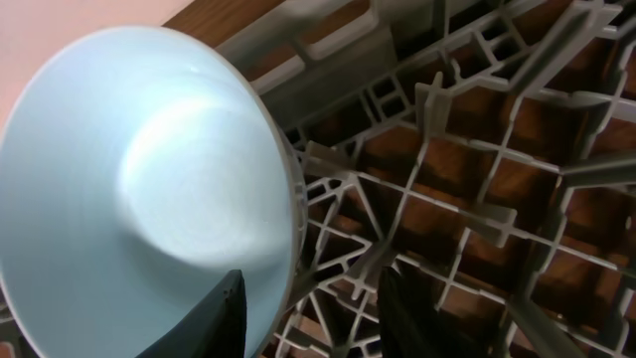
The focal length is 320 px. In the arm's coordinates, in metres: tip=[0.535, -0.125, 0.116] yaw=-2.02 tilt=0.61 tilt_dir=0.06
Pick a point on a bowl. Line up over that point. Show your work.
Bowl: pixel (149, 168)
Going straight down, the gripper lands at: (370, 253)
Gap right in the image ≈ -0.086 m
Gap up in the image ≈ 0.043 m
Image right, in the arm's axes = (cos(yaw), sin(yaw)) = (cos(-2.02), sin(-2.02)) = (-0.434, -0.901)
Image up, in the arm's axes = (-sin(yaw), cos(yaw)) = (0.901, -0.434)
Move = gap right · image right + gap up · image up = -0.086 · (-0.434, -0.901) + 0.043 · (0.901, -0.434) = (0.076, 0.059) m
New position = tip + move = (0.535, -0.125) + (0.076, 0.059) = (0.611, -0.066) m
Distance to move = √(0.076² + 0.059²) = 0.096 m
Lined up already (within 0.02 m)? 0.096 ≥ 0.02, so no
